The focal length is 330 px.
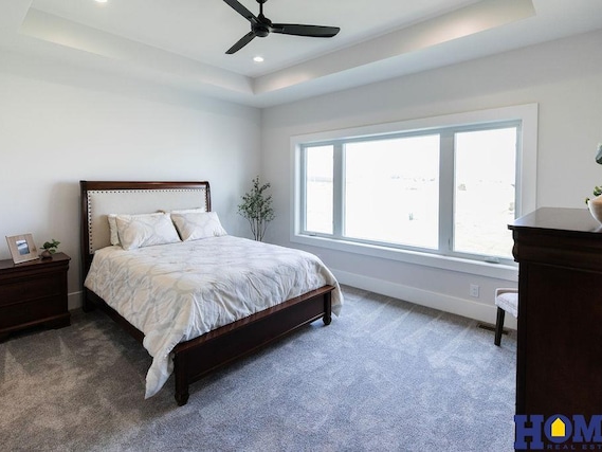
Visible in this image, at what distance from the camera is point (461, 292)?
138 inches

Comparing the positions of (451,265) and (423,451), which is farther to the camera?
(451,265)

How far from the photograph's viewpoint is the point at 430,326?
10.6ft

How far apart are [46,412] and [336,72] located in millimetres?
3797

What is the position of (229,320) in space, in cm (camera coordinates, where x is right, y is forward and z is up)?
(-51, 241, -68)

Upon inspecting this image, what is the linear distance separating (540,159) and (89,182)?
448 centimetres

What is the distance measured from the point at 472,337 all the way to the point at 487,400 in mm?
954

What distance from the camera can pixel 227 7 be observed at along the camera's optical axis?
2.83 metres

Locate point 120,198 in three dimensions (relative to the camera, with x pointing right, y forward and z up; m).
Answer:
(-2.08, 3.89, 0.32)

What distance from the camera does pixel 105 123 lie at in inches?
152

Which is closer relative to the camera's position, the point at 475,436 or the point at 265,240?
the point at 475,436

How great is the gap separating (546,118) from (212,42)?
10.8 feet

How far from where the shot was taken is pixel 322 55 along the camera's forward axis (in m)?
3.79

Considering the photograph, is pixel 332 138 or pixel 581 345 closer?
pixel 581 345

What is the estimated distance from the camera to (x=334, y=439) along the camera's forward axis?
183 cm

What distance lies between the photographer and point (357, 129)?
420 cm

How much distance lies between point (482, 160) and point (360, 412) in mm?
2700

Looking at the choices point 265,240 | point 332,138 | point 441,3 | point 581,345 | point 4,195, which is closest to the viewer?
point 581,345

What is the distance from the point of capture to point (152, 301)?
244cm

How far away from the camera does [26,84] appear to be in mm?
3344

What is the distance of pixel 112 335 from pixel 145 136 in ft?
7.87

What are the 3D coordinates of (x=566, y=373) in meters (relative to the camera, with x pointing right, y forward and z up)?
(0.70, 0.87, -0.39)

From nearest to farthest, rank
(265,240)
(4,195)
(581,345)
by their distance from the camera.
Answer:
(581,345)
(4,195)
(265,240)
